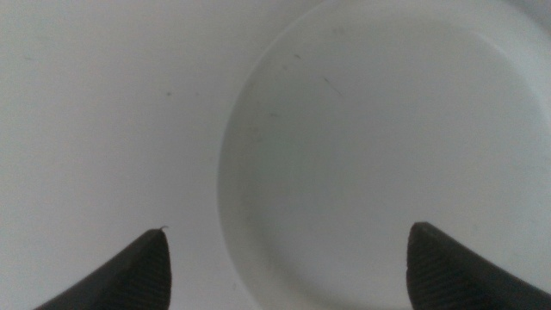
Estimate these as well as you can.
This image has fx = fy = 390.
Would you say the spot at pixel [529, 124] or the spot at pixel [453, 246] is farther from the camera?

spot at pixel [529, 124]

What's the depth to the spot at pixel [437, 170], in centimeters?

20.9

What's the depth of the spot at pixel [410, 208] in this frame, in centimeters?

21.0

